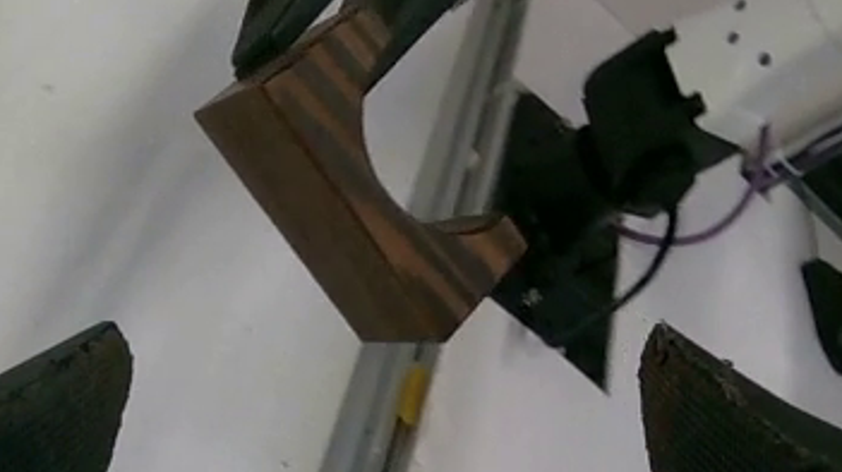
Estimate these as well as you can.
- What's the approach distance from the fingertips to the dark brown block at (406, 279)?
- The forward distance from the fingertips along the gripper's pointing direction to the dark brown block at (406, 279) is 2.4 cm.
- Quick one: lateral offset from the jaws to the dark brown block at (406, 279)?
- The left-right offset of the dark brown block at (406, 279) with respect to the end effector is 0.4 cm right.
